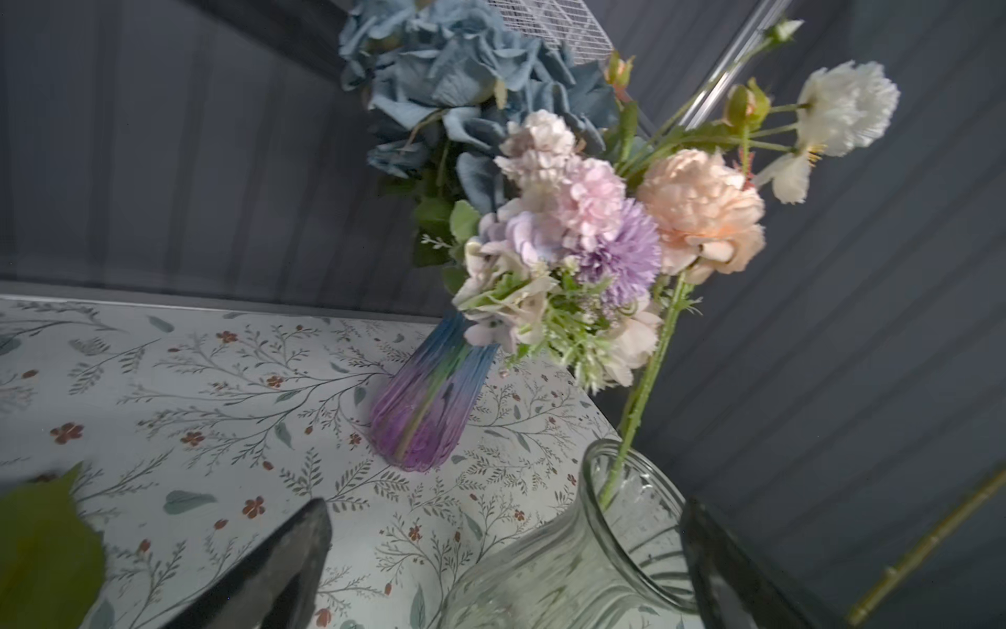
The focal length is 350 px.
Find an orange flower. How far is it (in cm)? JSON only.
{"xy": [253, 509], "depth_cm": 29.5}
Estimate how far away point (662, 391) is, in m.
0.718
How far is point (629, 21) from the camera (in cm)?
51.2
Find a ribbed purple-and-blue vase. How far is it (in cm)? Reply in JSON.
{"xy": [421, 411], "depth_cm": 36.1}
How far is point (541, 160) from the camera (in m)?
0.194
